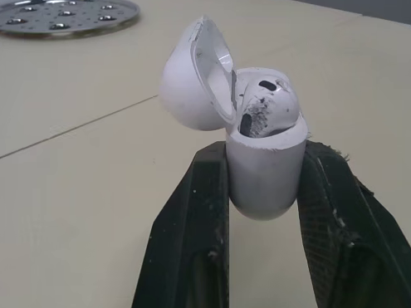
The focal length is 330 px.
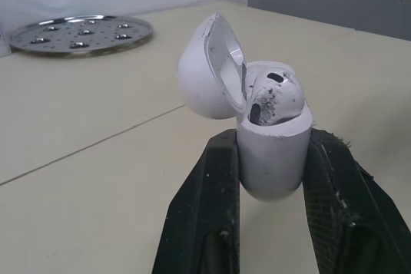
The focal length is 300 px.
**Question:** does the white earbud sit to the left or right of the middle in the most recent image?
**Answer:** Right.

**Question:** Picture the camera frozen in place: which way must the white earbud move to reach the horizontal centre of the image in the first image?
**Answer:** Left.

